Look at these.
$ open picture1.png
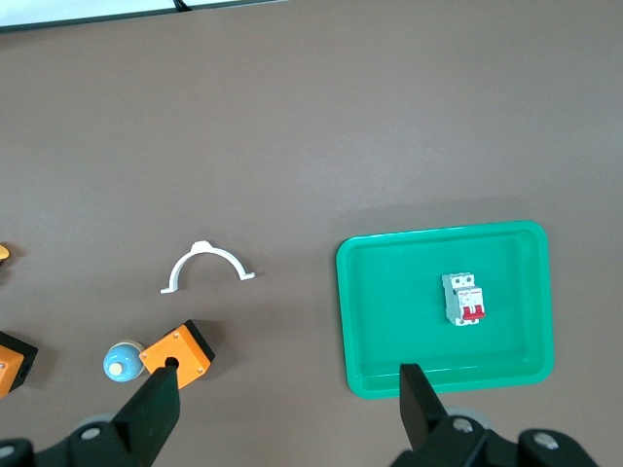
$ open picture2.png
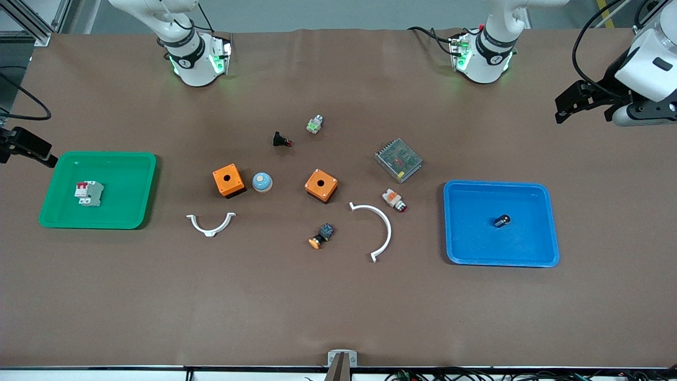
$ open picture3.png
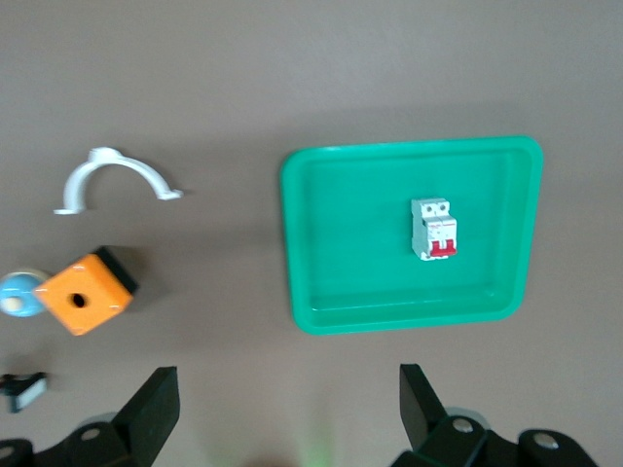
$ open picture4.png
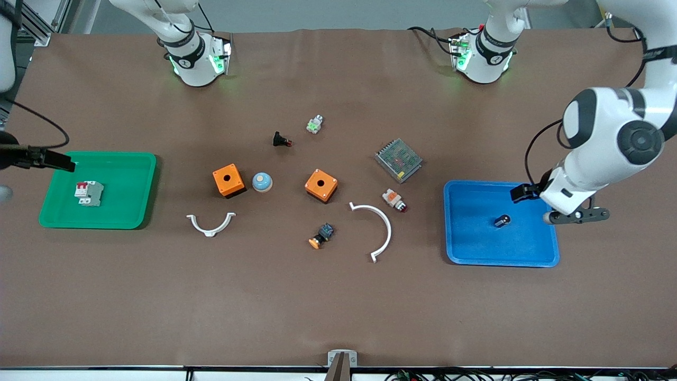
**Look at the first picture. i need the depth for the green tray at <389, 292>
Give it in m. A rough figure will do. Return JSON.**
{"result_m": 0.62}

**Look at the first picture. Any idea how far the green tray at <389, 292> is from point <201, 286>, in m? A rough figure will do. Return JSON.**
{"result_m": 0.31}

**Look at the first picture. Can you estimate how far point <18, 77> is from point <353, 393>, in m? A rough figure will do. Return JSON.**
{"result_m": 0.76}

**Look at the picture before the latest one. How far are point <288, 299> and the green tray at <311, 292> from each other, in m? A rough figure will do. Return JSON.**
{"result_m": 0.04}

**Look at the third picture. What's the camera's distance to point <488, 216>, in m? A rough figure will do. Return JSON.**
{"result_m": 0.53}

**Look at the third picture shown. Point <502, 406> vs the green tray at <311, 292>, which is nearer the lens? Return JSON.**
{"result": "green tray at <311, 292>"}

